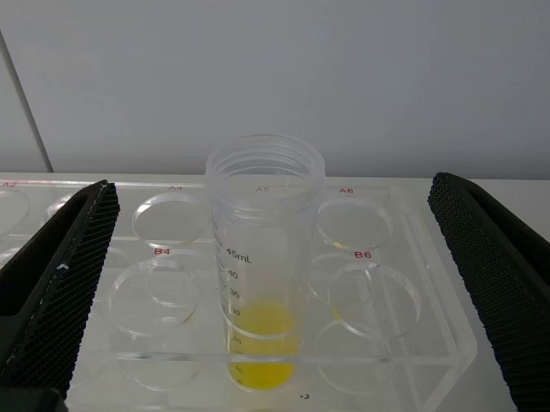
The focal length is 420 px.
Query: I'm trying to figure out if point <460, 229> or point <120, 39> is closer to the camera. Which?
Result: point <460, 229>
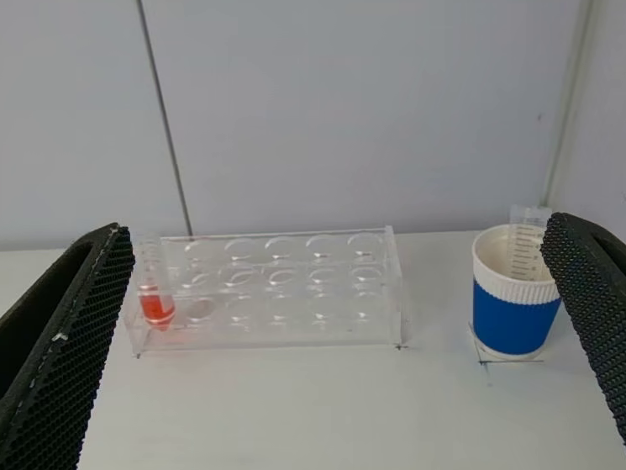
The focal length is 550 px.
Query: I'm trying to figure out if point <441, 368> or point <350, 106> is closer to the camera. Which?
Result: point <441, 368>
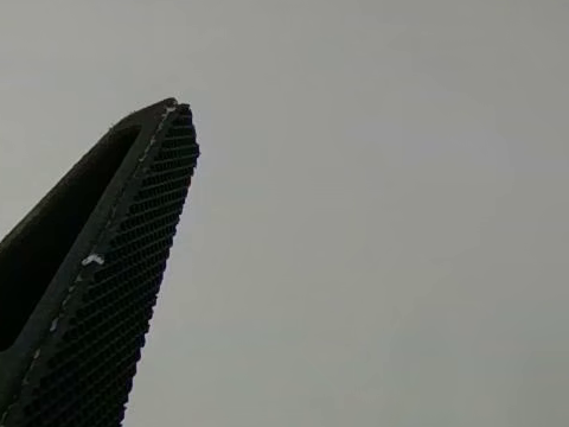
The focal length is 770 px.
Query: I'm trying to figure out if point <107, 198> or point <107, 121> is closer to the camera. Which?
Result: point <107, 198>
